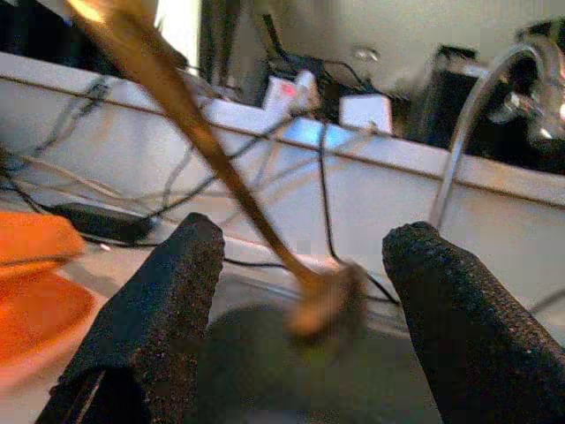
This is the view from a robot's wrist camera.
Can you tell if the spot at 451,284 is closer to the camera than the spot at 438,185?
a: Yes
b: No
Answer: a: Yes
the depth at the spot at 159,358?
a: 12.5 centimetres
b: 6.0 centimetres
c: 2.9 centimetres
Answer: b: 6.0 centimetres
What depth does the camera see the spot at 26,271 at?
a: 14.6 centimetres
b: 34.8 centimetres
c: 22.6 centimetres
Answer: c: 22.6 centimetres
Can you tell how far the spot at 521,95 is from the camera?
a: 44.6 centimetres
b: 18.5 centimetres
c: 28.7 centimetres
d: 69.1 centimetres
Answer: c: 28.7 centimetres
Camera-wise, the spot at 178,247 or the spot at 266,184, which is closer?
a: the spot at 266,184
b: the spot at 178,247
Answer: b: the spot at 178,247
